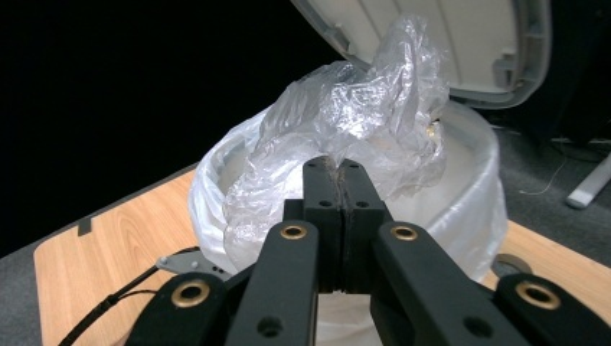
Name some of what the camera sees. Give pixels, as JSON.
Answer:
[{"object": "crumpled clear plastic bag", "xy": [360, 114]}]

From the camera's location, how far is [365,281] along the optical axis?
0.276 feet

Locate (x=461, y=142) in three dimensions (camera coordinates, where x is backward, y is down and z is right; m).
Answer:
(-0.257, -0.025, 0.129)

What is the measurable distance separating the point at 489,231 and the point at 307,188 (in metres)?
0.168

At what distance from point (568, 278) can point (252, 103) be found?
2.928 ft

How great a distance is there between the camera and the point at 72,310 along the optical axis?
0.426 meters

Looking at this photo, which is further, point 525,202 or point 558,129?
point 558,129

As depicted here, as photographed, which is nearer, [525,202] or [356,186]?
[356,186]

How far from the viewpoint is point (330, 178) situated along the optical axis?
0.105 m

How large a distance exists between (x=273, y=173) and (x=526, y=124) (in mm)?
1839

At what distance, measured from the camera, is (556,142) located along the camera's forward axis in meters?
1.634

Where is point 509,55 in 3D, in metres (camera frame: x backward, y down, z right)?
(-0.187, -0.071, 0.123)

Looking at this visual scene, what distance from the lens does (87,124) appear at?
0.766 m

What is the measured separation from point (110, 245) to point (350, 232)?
0.560 meters

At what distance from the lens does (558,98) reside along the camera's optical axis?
4.254ft

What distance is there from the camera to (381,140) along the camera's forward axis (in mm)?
143

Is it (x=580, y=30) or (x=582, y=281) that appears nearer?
(x=582, y=281)

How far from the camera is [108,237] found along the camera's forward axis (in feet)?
1.751
